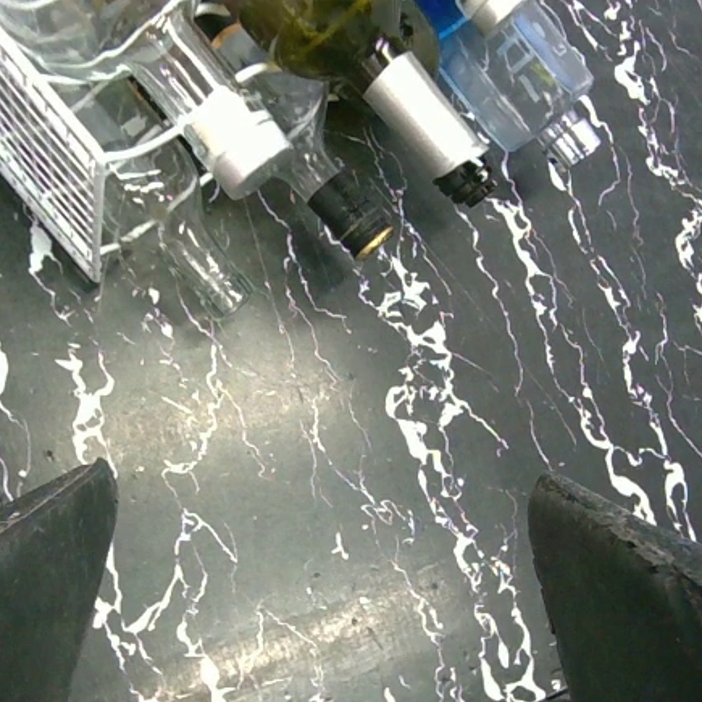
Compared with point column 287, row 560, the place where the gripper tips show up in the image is higher.
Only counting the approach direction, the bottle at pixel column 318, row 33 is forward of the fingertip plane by 23.5 centimeters.
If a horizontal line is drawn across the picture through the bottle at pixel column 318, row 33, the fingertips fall below it.
